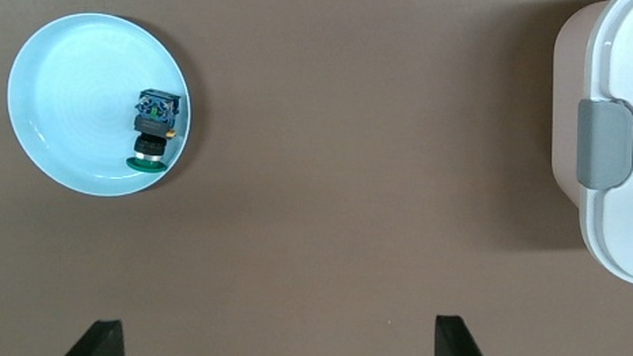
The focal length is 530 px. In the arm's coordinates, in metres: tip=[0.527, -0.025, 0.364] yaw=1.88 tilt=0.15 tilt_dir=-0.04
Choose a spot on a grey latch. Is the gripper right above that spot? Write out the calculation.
Grey latch: at (605, 122)
Spot straight below the gripper: (325, 105)
Error right in the image ≈ 0.199 m
Error up in the image ≈ 0.016 m (measured in the arm's xy plane; from this camera angle, the point appears below the landing spot)
Image right, in the arm's axes = (cos(yaw), sin(yaw)) = (cos(1.88), sin(1.88)) = (-0.304, 0.953)
Image up, in the arm's axes = (-sin(yaw), cos(yaw)) = (-0.953, -0.304)
Move = error right * image right + error up * image up = 0.199 * (-0.304, 0.953) + 0.016 * (-0.953, -0.304) = (-0.076, 0.185) m
Target = tip + move = (0.527, -0.025) + (-0.076, 0.185) = (0.451, 0.160) m
Length of the move = sqrt((-0.076)^2 + 0.185^2) = 0.200 m
Lined up (within 0.02 m)? 0.200 >= 0.02, so no
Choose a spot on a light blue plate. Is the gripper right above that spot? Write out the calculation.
Light blue plate: at (82, 72)
Spot straight below the gripper: (325, 105)
Error right in the image ≈ -0.245 m
Error up in the image ≈ 0.036 m
Image right, in the arm's axes = (cos(yaw), sin(yaw)) = (cos(1.88), sin(1.88)) = (-0.304, 0.953)
Image up, in the arm's axes = (-sin(yaw), cos(yaw)) = (-0.953, -0.304)
Move = error right * image right + error up * image up = -0.245 * (-0.304, 0.953) + 0.036 * (-0.953, -0.304) = (0.040, -0.244) m
Target = tip + move = (0.527, -0.025) + (0.040, -0.244) = (0.567, -0.269) m
Length of the move = sqrt(0.040^2 + (-0.244)^2) = 0.247 m
Lined up (within 0.02 m)? 0.247 >= 0.02, so no
